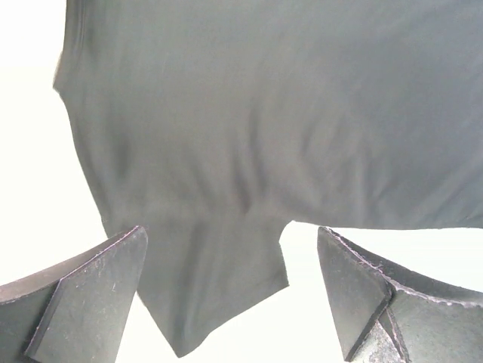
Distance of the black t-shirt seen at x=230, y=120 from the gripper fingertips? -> 6.8 inches
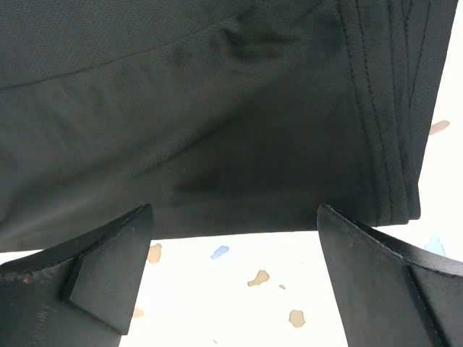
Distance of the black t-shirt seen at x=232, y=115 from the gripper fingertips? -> 2.0 inches
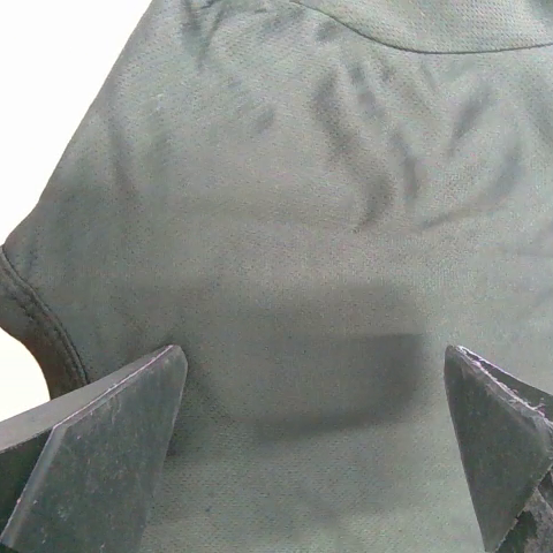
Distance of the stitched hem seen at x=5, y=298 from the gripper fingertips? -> 3.9 inches
